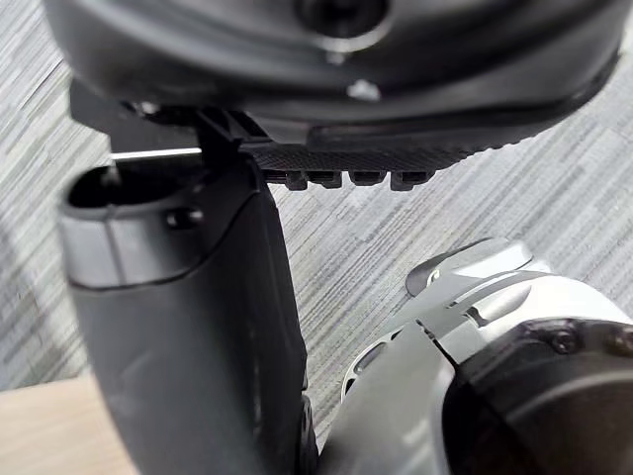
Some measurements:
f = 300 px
Operator: Tell me whether point (571,155) is closer to the camera than point (501,413). Format: JSON
Robot: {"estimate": false}
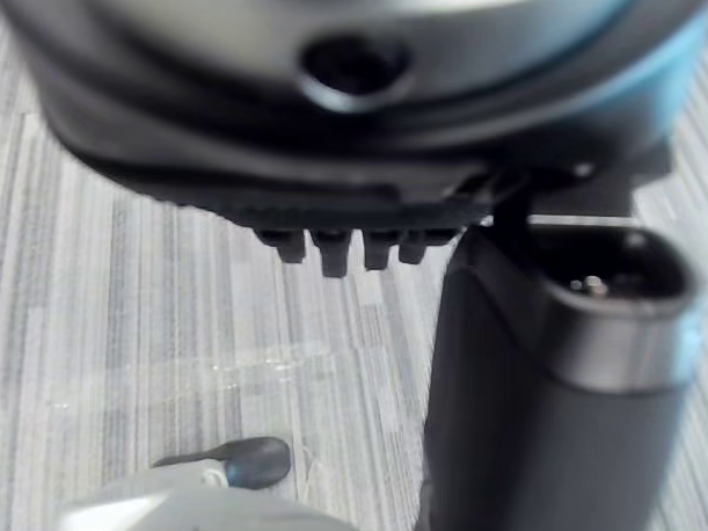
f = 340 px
Operator: Tell me whether point (0,428) is closer to the camera than point (454,135). Format: JSON
Robot: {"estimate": false}
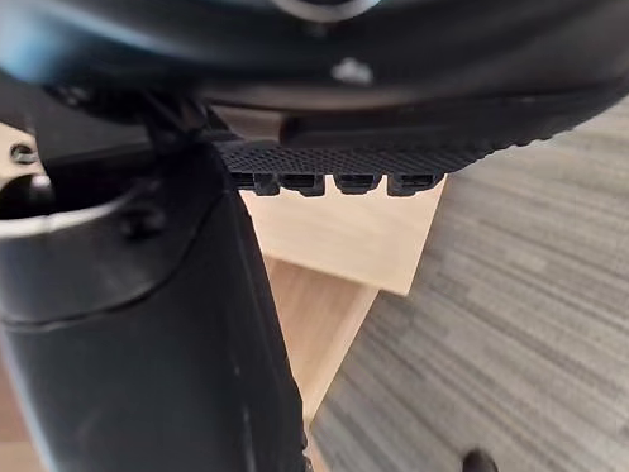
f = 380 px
Operator: Tell me whether point (118,335) is closer to the camera than point (570,461). Format: JSON
Robot: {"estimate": true}
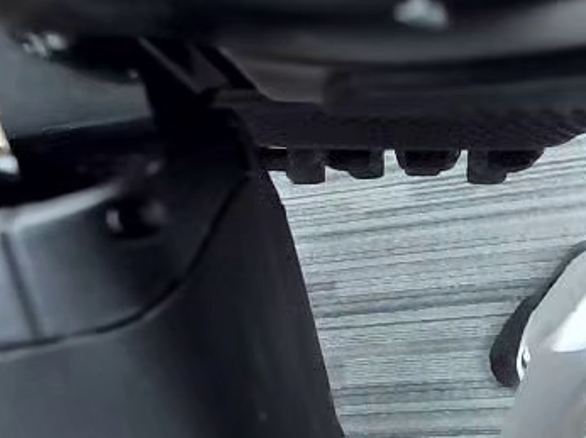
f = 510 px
Operator: Tell me whether point (583,367) is closer to the camera than point (281,339). Format: JSON
Robot: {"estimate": false}
